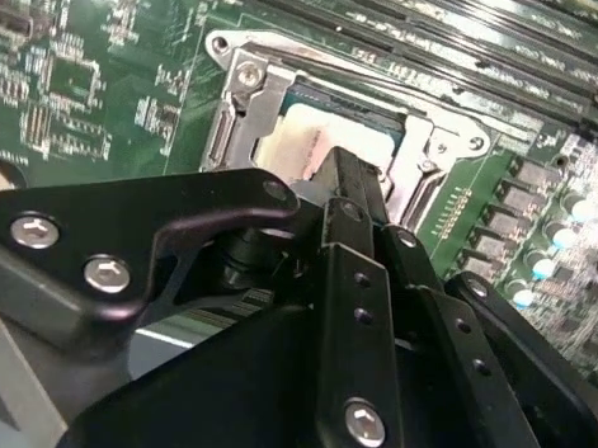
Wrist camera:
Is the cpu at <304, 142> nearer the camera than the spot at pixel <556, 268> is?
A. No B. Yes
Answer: B.
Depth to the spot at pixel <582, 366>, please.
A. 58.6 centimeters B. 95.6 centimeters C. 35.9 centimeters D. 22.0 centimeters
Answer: D.
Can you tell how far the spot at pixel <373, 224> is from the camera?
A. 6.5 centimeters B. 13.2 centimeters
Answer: B.
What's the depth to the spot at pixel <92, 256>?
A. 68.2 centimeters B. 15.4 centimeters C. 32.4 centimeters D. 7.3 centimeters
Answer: D.
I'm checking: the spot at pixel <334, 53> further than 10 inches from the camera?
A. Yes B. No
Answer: B.
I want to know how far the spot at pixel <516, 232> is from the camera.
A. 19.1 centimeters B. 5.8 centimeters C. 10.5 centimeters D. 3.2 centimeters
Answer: A.
